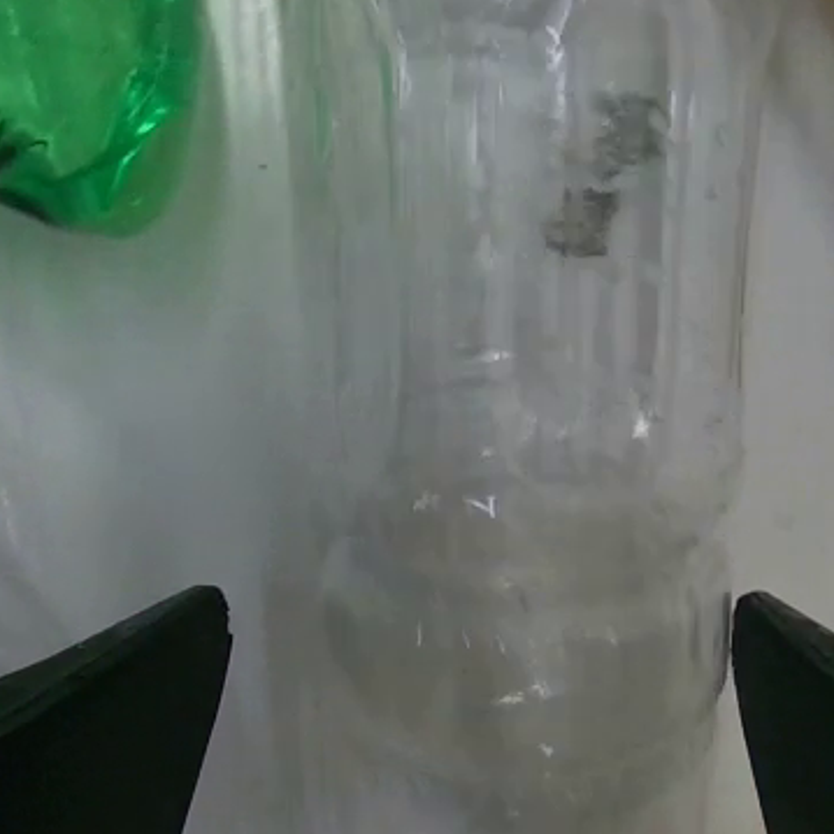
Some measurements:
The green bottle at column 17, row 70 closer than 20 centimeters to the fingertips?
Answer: yes
